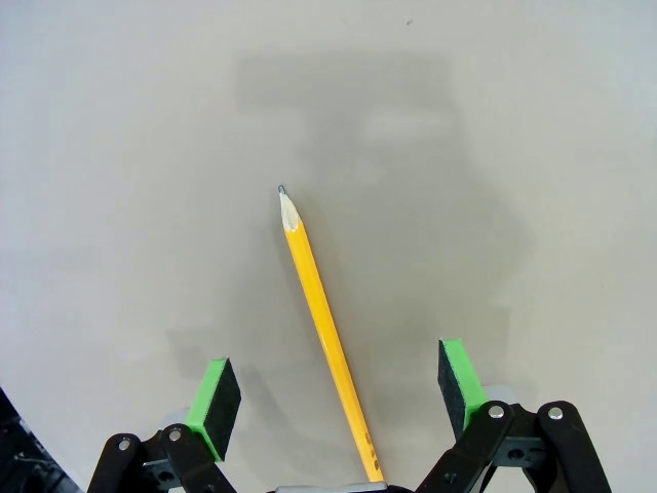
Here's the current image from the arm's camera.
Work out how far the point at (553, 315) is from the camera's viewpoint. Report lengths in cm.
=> ~15 cm
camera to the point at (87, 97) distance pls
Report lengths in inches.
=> ~5 in
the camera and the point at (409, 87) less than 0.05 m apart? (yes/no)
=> No
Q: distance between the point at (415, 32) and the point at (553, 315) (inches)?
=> ~5 in
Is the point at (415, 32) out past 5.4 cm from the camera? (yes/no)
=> Yes
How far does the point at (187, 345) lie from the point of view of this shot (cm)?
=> ~17 cm
